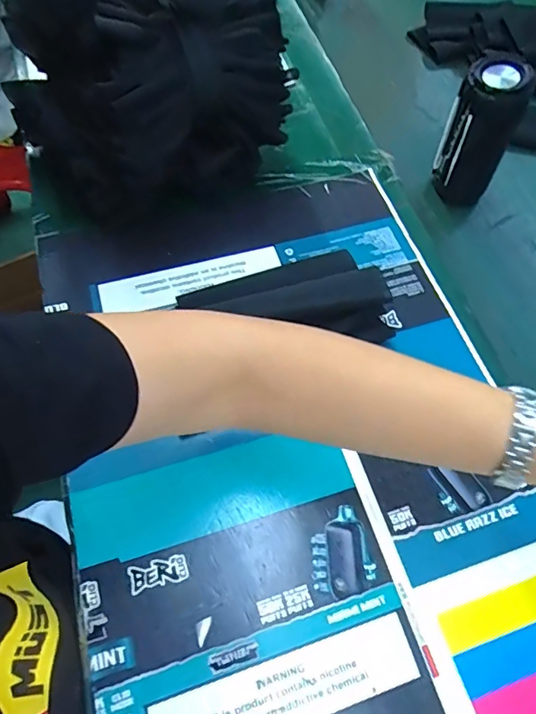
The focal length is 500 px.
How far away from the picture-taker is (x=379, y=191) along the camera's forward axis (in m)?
0.54

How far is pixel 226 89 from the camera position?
1.393 ft

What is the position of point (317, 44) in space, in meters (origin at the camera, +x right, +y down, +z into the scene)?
(0.064, -0.401, 0.623)

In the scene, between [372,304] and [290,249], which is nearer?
[372,304]

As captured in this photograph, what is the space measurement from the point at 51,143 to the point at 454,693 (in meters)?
0.57

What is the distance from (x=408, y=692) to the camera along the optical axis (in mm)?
347

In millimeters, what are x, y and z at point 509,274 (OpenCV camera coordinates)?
(250, -85, 508)

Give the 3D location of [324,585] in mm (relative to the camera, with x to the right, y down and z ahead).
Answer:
(42, 169, 374)

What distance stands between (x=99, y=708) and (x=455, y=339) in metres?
0.40

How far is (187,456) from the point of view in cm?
41.4

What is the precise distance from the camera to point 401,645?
1.181 feet

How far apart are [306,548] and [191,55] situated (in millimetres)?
388

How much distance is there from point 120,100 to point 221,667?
42.2 cm

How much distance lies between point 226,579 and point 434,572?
0.515 feet

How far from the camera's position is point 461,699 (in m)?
0.35

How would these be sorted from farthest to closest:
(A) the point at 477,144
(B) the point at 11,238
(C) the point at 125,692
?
(B) the point at 11,238, (A) the point at 477,144, (C) the point at 125,692

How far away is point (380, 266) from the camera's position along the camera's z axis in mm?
504

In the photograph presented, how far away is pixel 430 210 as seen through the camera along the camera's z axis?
549 millimetres

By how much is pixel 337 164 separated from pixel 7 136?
591 millimetres

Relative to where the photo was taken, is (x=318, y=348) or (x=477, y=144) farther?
(x=477, y=144)

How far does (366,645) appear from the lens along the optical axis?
1.176 ft

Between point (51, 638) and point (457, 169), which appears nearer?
point (51, 638)

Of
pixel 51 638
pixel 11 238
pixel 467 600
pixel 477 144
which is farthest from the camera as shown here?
pixel 11 238
